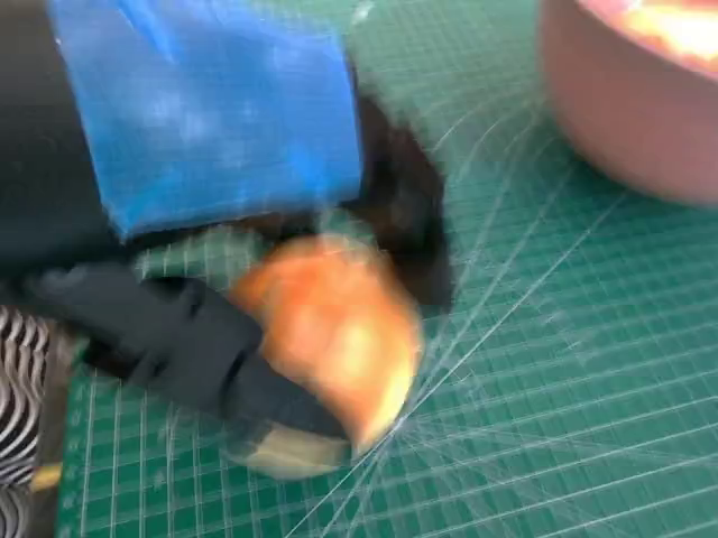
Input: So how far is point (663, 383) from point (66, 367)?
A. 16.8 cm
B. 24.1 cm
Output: B
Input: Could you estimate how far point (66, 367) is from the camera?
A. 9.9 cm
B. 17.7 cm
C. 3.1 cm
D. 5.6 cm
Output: B
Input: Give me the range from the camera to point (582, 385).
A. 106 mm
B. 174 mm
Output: B
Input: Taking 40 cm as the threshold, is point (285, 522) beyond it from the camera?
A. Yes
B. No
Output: B
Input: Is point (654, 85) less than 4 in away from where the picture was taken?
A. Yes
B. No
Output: B
